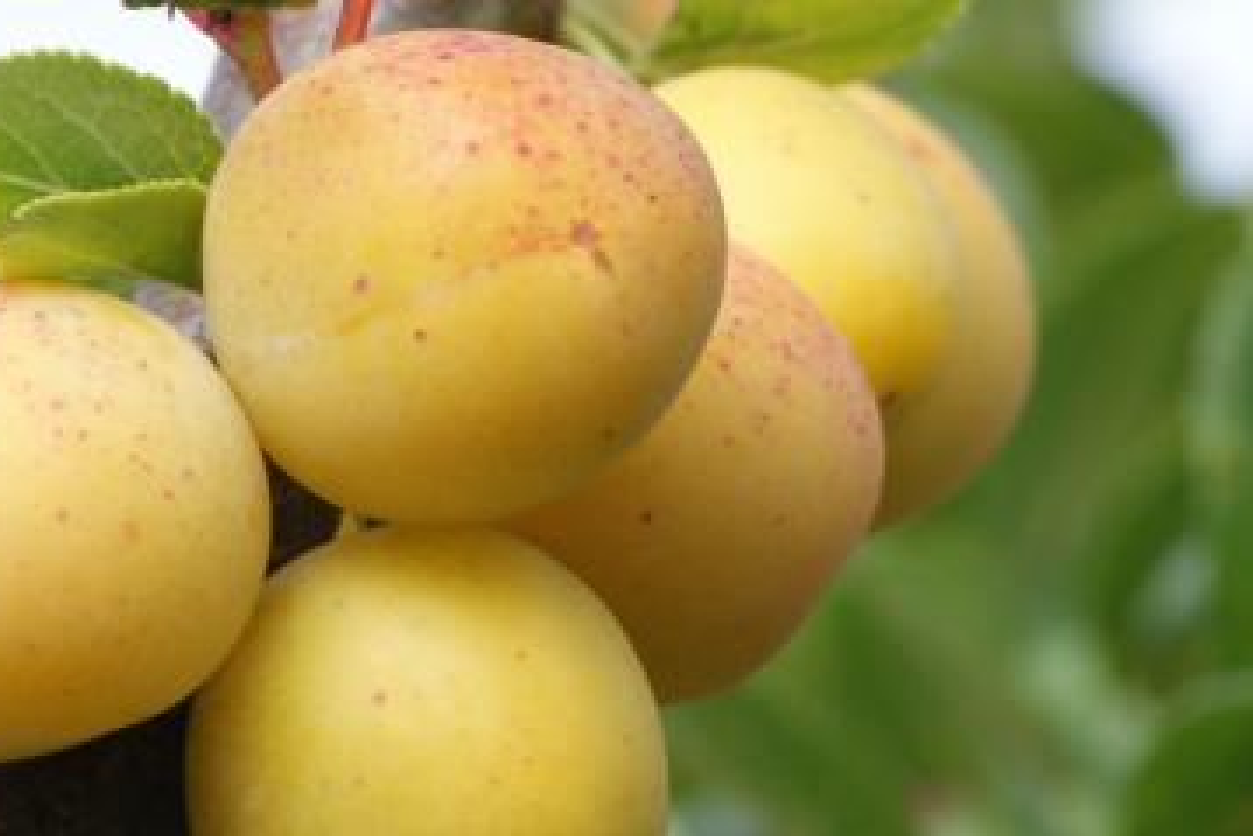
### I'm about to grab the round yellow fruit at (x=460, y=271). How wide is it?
1.5 inches.

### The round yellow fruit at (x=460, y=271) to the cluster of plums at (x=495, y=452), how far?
0.5 inches.

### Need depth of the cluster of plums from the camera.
13.6 inches.

